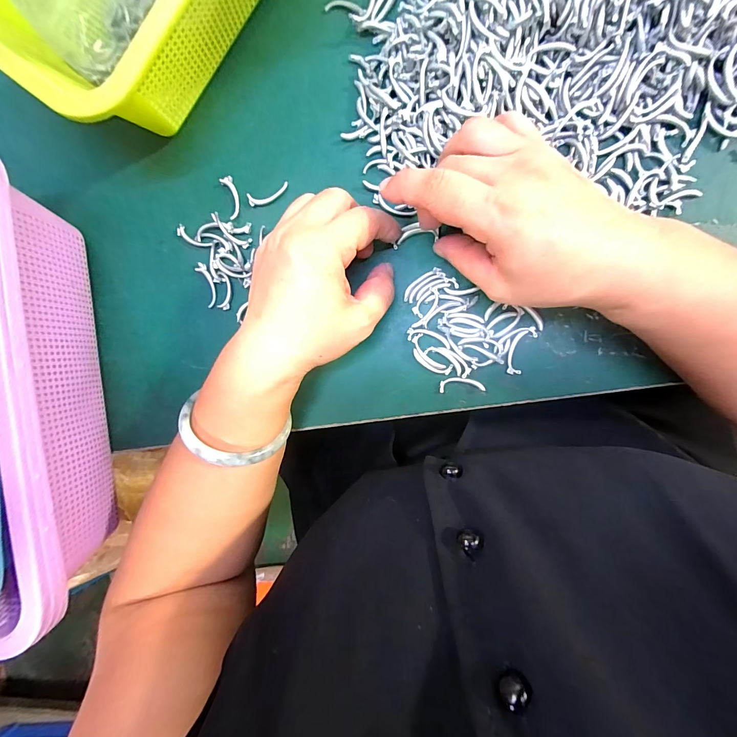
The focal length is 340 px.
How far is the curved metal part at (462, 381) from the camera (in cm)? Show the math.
Endpoints: (439, 387), (484, 386)
Physical size ≈ 3.1 cm
Apparent size = sqrt((484 - 439)^2 + (387 - 386)^2) = 45 px
Depth = focal length * physical size / apparent size = 340 * 3.1 / 45 = 23.4 cm
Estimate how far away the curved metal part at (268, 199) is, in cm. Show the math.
Endpoints: (247, 199), (288, 185)
Physical size ≈ 3.1 cm
Apparent size = sqrt((288 - 247)^2 + (199 - 185)^2) = 43 px
Depth = focal length * physical size / apparent size = 340 * 3.1 / 43 = 24.5 cm
